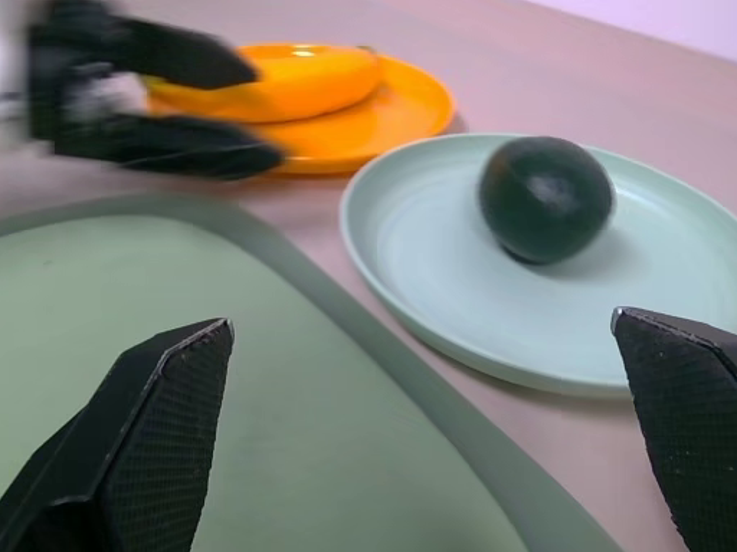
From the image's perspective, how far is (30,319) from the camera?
224 millimetres

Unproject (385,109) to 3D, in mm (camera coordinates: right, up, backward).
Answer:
(12, 117, -406)

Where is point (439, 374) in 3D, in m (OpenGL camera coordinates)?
(0.027, -0.037, -0.214)

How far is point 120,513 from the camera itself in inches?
2.35

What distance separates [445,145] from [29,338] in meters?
0.228

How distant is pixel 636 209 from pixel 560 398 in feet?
0.489

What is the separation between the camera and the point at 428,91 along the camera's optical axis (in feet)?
1.361

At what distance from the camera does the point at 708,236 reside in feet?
0.933

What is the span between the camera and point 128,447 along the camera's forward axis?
6.2 cm

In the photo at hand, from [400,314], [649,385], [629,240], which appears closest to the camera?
[649,385]

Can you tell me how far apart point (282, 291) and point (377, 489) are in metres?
0.102

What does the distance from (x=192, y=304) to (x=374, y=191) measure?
10.6 centimetres

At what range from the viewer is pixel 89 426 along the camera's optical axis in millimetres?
64

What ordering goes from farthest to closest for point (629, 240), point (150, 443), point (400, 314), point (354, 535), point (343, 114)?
point (343, 114) → point (629, 240) → point (400, 314) → point (354, 535) → point (150, 443)

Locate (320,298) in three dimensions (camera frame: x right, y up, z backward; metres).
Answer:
(-0.021, -0.010, -0.244)

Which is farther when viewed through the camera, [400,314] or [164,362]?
[400,314]

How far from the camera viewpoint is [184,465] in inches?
3.03

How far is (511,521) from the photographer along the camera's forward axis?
0.168 meters

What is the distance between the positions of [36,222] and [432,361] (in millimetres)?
203

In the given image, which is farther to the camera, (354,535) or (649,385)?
(354,535)

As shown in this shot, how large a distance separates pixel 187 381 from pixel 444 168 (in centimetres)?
26.5

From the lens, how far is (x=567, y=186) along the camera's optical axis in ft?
0.790

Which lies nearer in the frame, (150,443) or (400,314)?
(150,443)
